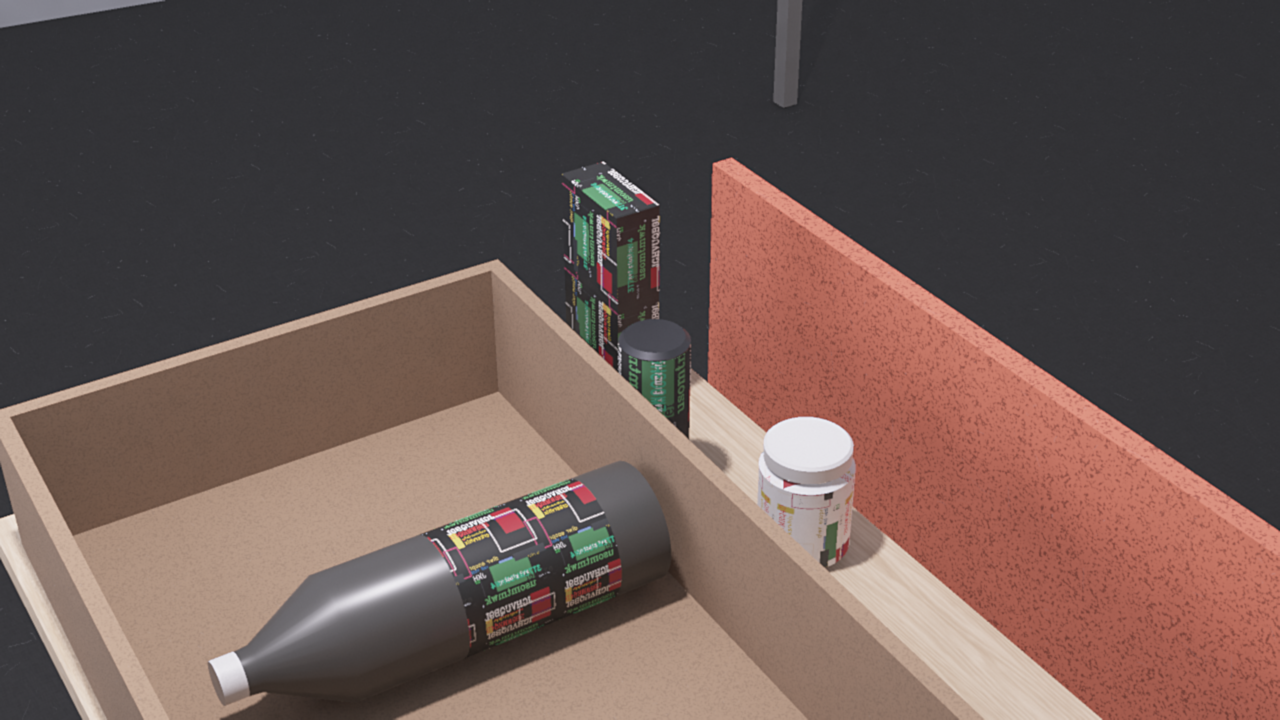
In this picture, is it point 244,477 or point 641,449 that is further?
point 244,477

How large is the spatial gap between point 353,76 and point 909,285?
7.647ft

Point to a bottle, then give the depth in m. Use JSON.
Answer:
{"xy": [455, 591], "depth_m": 1.127}

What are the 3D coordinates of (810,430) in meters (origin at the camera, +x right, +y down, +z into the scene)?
(0.121, 0.050, 1.240)

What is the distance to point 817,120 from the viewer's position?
3338 mm

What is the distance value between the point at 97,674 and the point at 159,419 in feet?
0.76

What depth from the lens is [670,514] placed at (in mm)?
1222

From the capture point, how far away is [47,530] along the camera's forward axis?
111.2 centimetres

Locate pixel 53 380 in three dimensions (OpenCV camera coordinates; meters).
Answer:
(-0.881, 0.031, 2.622)

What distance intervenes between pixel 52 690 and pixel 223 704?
109.0 centimetres

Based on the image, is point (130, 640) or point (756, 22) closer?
point (130, 640)

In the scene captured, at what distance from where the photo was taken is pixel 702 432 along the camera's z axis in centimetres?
139.9

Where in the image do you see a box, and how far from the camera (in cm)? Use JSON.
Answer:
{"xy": [608, 256], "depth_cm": 133.4}

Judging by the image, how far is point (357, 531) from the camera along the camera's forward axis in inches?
50.90

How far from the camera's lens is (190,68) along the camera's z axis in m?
3.54

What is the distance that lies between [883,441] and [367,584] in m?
0.51

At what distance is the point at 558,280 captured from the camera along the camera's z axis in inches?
112.43

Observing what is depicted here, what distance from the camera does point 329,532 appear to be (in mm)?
1292

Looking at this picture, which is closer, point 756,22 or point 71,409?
point 71,409
